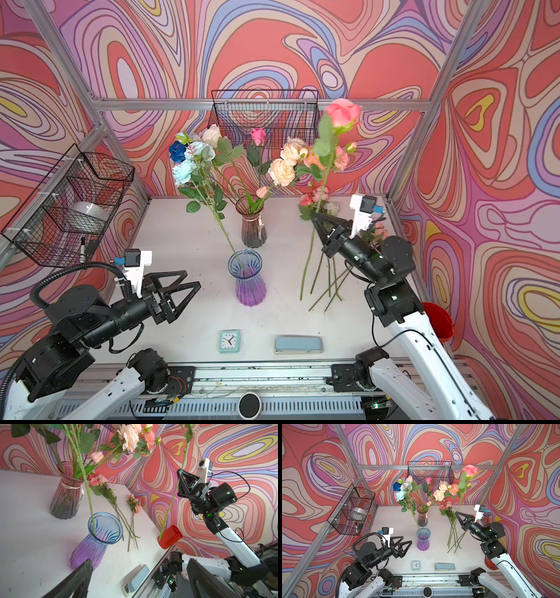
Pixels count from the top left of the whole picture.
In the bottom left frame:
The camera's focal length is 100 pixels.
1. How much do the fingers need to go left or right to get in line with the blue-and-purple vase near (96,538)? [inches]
4.0 to the left
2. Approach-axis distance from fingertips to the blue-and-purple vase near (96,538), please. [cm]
11.9
